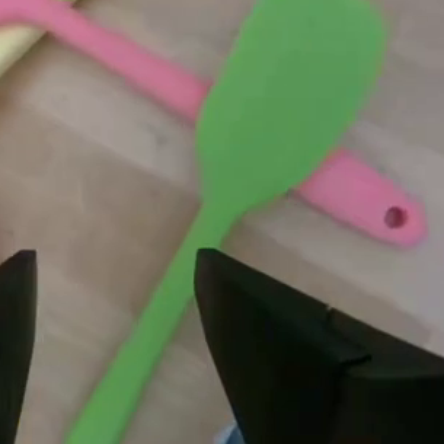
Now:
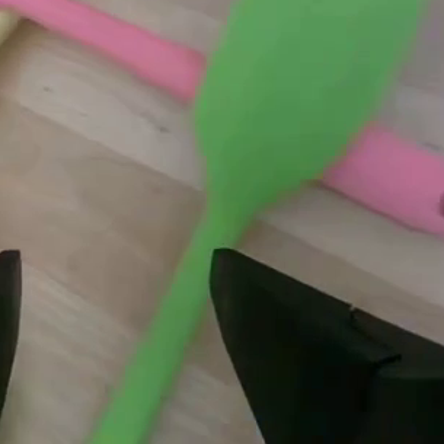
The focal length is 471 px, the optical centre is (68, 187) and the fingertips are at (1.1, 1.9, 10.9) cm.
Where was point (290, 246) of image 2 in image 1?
[267, 245]
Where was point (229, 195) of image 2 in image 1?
[219, 200]
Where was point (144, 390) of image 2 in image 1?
[137, 367]
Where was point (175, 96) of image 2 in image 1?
[179, 116]
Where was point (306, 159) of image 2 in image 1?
[287, 173]
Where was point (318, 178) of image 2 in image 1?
[292, 190]
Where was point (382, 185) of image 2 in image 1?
[343, 198]
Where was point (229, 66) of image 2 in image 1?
[229, 92]
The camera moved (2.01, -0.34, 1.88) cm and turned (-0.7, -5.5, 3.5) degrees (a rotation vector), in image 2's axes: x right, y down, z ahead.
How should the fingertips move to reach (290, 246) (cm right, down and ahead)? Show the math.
Match in image 1: (267, 245)
Lens distortion: small
Without the rotation = (267, 245) rotated by (0.7, 5.5, -3.5) degrees = (326, 228)
Parallax in x = 326 − 290 = 36 px
Pixels from centre = 326 − 68 = 258 px
Depth = (focal length × move right − pixels from centre × move ahead) / parallax = (471 × 2.01 − 258 × 1.88) / 36 = (946.71 − 485.04) / 36 = 461.67 / 36 = 12.8 cm
Right of the camera = (x − centre x) × depth / focal length = (290 − 68) × 12.8 / 471 = 6.0 cm
Down from the camera = (y − centre y) × depth / focal length = (246 − 187) × 12.8 / 471 = 1.6 cm
From the fingertips = (right, down, depth) − fingertips = (6.0, 1.6, 12.8) − (1.1, 1.9, 10.9) = (4.9, -0.3, 1.9) cm
Would the fingertips close on that exact spot? no
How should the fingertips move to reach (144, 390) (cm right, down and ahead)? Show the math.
Match in image 1: (137, 367)
Lens distortion: small
Without the rotation = (137, 367) rotated by (0.7, 5.5, -3.5) degrees = (194, 358)
Parallax in x = 194 − 144 = 50 px
Pixels from centre = 194 − 68 = 126 px
Depth = (focal length × move right − pixels from centre × move ahead) / parallax = (471 × 2.01 − 126 × 1.88) / 50 = (946.71 − 236.88) / 50 = 709.83 / 50 = 14.2 cm
Right of the camera = (x − centre x) × depth / focal length = (144 − 68) × 14.2 / 471 = 2.3 cm
Down from the camera = (y − centre y) × depth / focal length = (390 − 187) × 14.2 / 471 = 6.1 cm
From the fingertips = (right, down, depth) − fingertips = (2.3, 6.1, 14.2) − (1.1, 1.9, 10.9) = (1.2, 4.2, 3.3) cm
Would the fingertips close on that exact spot? no
